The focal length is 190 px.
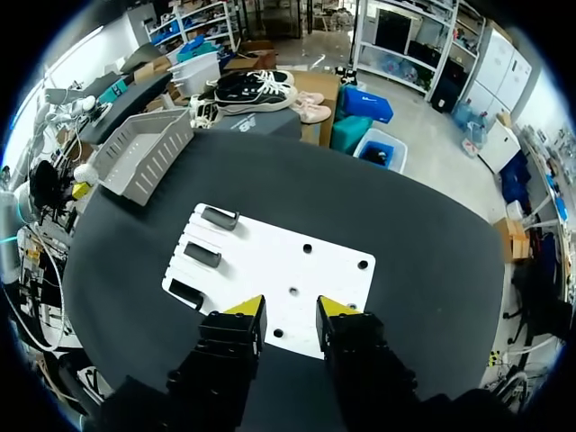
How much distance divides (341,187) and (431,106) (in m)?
2.888

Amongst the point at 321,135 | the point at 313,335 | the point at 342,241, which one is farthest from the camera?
the point at 321,135

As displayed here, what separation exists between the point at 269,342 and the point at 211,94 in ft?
2.643

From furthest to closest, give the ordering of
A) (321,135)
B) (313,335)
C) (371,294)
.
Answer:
(321,135) → (371,294) → (313,335)

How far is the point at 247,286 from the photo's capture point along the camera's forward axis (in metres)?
0.244

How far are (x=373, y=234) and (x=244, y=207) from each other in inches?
8.28

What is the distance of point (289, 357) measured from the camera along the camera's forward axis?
211 mm

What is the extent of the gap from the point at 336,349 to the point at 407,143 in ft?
6.145

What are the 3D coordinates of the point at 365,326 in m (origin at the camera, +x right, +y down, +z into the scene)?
(0.036, 0.049, 0.078)

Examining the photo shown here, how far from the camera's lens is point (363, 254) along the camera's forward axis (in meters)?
0.257

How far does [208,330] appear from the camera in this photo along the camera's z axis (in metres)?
0.074

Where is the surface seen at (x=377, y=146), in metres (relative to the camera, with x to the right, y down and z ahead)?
(0.605, -0.565, 1.162)

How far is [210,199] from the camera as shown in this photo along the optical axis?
0.312 meters

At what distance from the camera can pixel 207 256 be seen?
0.782 ft

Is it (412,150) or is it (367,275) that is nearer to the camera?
(367,275)

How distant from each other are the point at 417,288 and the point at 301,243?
0.648 feet

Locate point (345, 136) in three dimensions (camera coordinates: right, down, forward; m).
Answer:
(0.315, -0.531, 1.005)

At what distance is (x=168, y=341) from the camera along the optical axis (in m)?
0.215

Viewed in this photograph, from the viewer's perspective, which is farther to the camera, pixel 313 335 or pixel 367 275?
pixel 367 275

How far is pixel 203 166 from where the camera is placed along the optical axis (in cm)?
34.6

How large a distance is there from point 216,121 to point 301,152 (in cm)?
57.5

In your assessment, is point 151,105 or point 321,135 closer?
point 321,135

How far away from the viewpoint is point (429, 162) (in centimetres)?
130.3
